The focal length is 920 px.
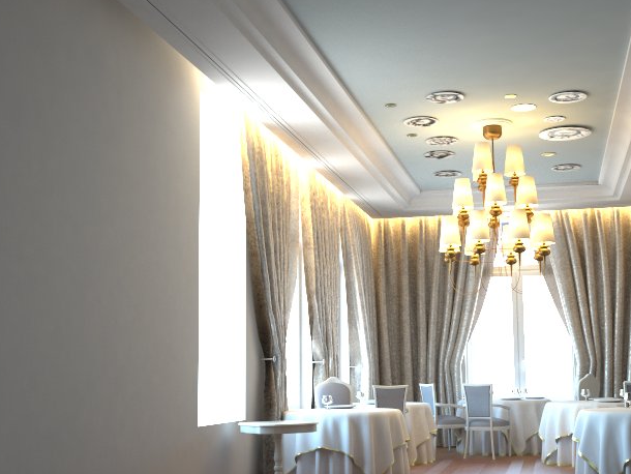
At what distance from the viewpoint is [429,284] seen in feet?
53.6

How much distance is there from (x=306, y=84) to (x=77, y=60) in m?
2.95

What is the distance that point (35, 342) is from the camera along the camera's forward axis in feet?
20.1

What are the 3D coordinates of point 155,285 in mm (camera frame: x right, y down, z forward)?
(-1373, 417, 7981)

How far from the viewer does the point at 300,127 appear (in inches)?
417

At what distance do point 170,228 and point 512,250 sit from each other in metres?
4.95

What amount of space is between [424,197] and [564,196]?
232 cm

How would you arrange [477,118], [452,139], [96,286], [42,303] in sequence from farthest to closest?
[452,139]
[477,118]
[96,286]
[42,303]

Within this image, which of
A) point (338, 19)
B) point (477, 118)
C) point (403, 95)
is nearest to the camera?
point (338, 19)

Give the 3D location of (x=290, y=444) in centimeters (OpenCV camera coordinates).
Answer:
(-29, 234, 1031)

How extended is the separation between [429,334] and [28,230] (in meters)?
10.7

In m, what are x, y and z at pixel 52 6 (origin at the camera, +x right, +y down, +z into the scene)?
(-1.83, -1.60, 6.58)

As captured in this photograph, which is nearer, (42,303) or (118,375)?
(42,303)

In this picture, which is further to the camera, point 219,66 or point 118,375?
point 219,66

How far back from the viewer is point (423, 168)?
13.7m

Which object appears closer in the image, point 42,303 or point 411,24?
point 42,303

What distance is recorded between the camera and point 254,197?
10.4m

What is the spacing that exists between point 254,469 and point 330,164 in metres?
4.24

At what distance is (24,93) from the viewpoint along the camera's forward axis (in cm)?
617

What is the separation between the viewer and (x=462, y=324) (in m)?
15.8

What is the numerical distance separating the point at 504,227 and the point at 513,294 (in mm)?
4783

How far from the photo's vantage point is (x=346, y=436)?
395 inches

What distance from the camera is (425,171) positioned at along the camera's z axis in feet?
45.7
